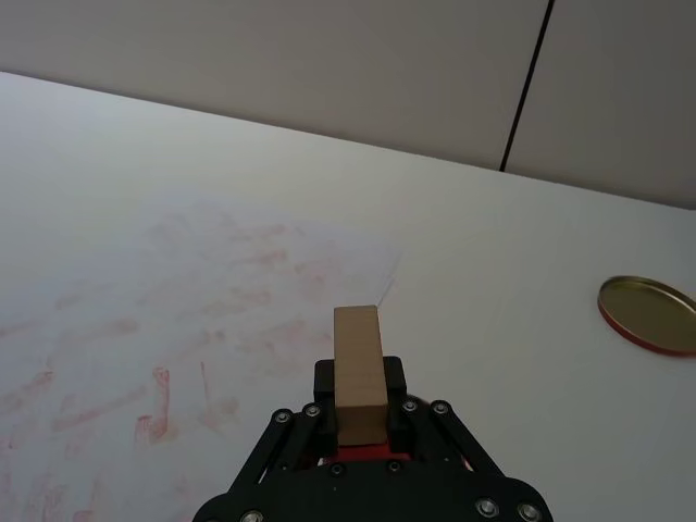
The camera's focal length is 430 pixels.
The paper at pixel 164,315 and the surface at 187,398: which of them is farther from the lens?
paper at pixel 164,315
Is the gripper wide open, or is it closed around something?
Closed around a block
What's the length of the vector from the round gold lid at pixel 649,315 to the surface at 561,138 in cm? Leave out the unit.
18.7
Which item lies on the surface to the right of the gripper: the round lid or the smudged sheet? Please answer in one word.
Lid
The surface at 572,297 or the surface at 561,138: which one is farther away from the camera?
surface at 561,138
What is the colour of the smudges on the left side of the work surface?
The smudges are a faded red.
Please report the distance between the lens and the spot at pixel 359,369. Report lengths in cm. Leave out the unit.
15.7
